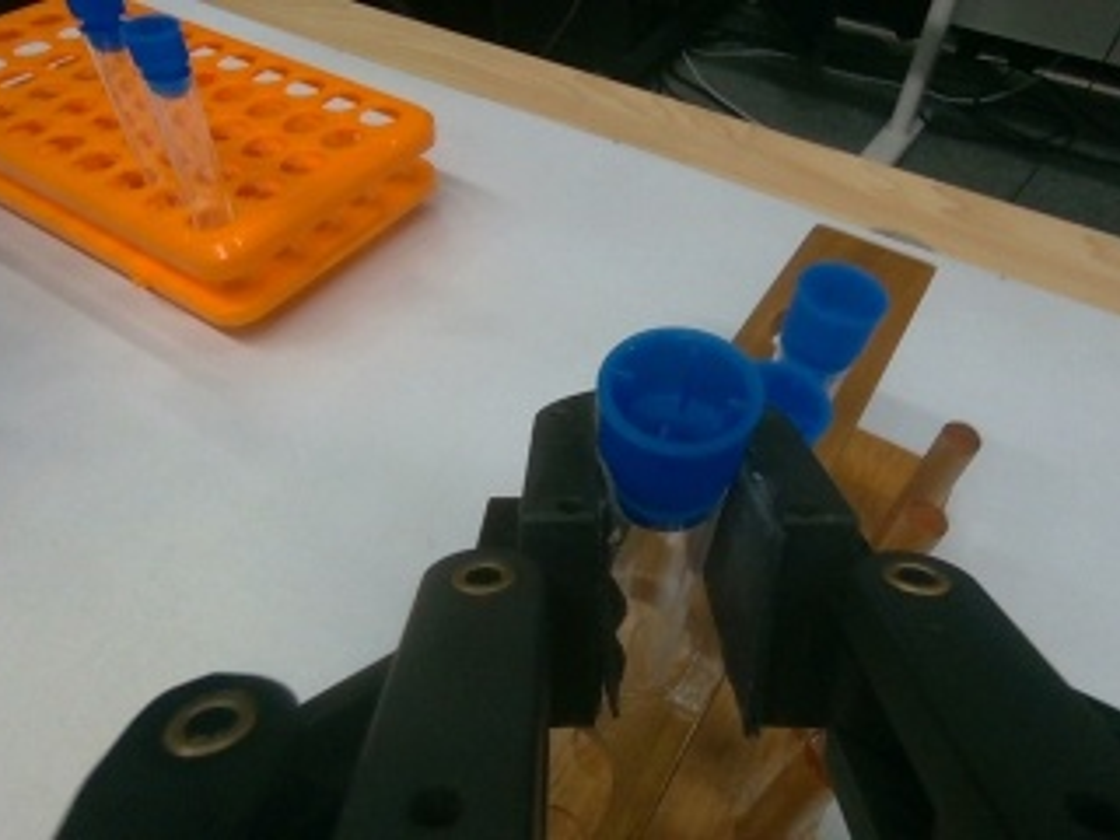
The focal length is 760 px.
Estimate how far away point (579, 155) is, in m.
0.393
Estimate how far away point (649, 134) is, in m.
0.450
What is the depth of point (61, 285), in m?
0.320
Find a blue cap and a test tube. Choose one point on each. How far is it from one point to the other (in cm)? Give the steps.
Blue cap: at (841, 302), depth: about 13.3 cm
Test tube: at (201, 204), depth: about 26.3 cm
Gap in the image plane: about 18.5 cm
Depth gap = 26.3 - 13.3 = 13.0 cm
Distance = sqrt(gap in the image plane^2 + depth gap^2) = sqrt(18.5^2 + 13.0^2) = 22.6 cm
